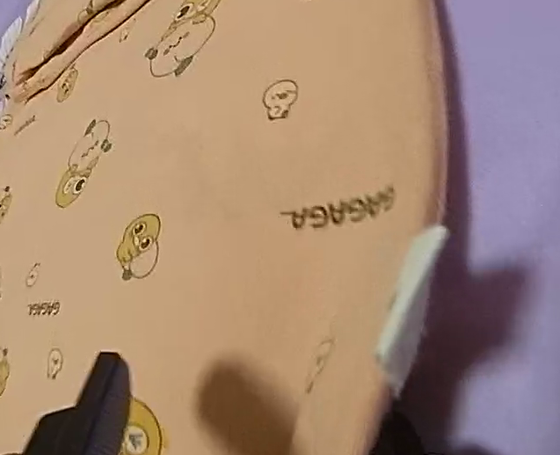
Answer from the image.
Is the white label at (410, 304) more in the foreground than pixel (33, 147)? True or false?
true
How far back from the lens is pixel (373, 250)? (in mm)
110
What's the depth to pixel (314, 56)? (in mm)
141
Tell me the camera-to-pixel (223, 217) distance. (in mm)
147
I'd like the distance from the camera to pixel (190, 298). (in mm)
146
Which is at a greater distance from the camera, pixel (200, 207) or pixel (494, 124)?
pixel (200, 207)
